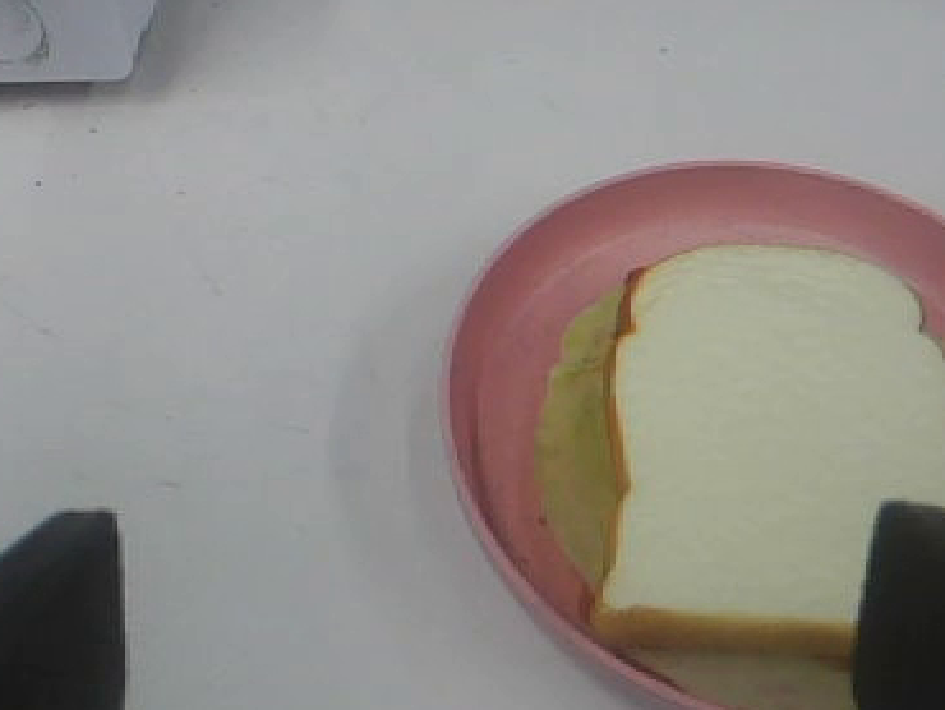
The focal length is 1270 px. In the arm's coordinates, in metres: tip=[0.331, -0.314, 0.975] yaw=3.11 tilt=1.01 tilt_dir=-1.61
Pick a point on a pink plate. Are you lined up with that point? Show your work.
Pink plate: pixel (519, 346)
Going straight down, the gripper lands: below the picture
Error right in the picture ≈ 0.019 m
Error up in the picture ≈ 0.192 m
Picture right, in the arm's axes = (cos(yaw), sin(yaw)) = (cos(3.11), sin(3.11)) = (-1.000, 0.032)
Picture up, in the arm's axes = (-sin(yaw), cos(yaw)) = (-0.032, -1.000)
Move = error right × picture right + error up × picture up = 0.019 × (-1.000, 0.032) + 0.192 × (-0.032, -1.000) = (-0.025, -0.191) m
Goal = tip + move = (0.331, -0.314) + (-0.025, -0.191) = (0.306, -0.505) m
Distance to move = √((-0.025)² + (-0.191)²) = 0.193 m
Lined up (within 0.02 m)? 0.193 ≥ 0.02, so no
